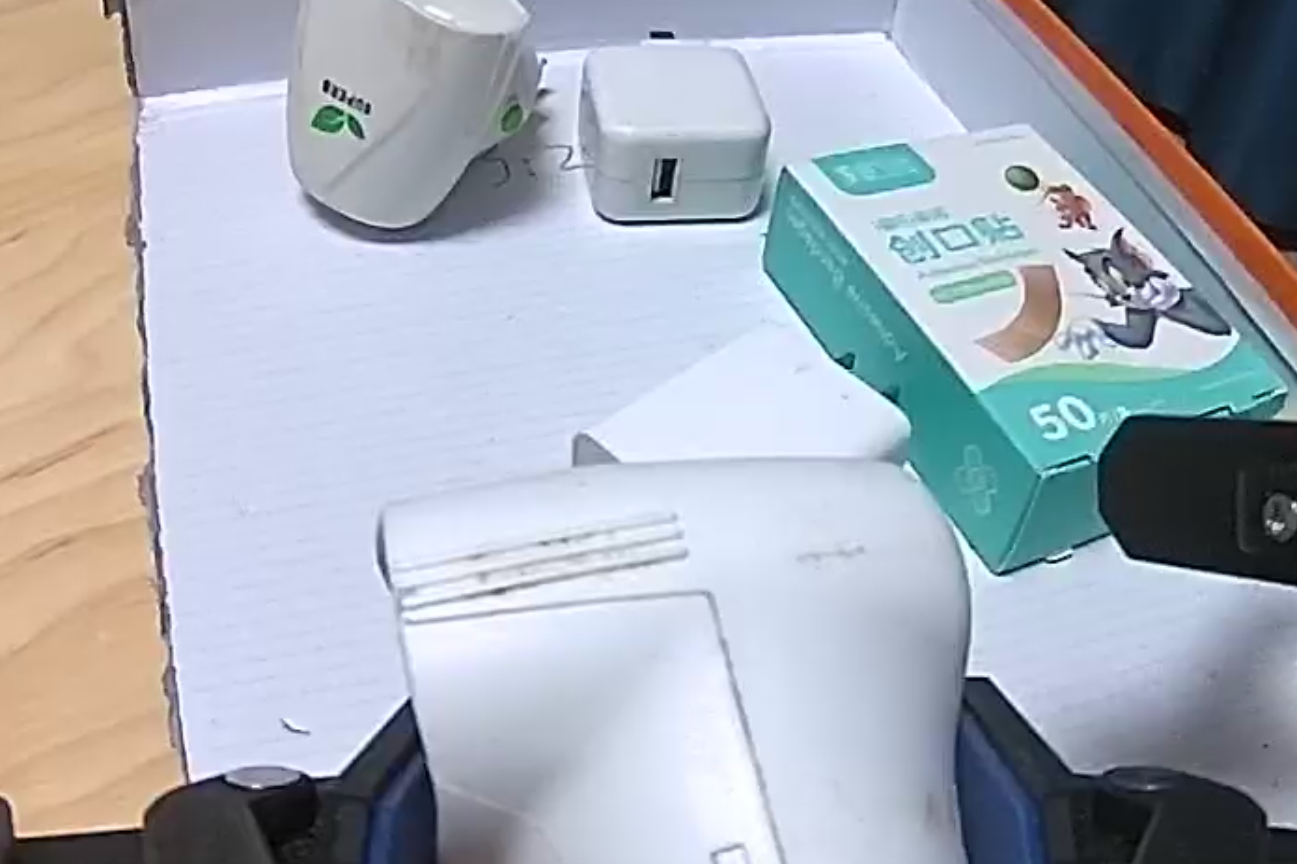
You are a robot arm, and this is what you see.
Operator: Numbering them 1 and 2 from the right in this photo, which gets number 1, the white cup-shaped plug-in or the white USB charger?
Robot: the white USB charger
Operator: To put the orange-rimmed white tray at pixel (1094, 92) dead centre, is aiming the camera a bit more to the right the correct fix?
Robot: yes
Operator: Does the white cup-shaped plug-in sit sideways between the white USB charger and the image's left edge?
Robot: yes
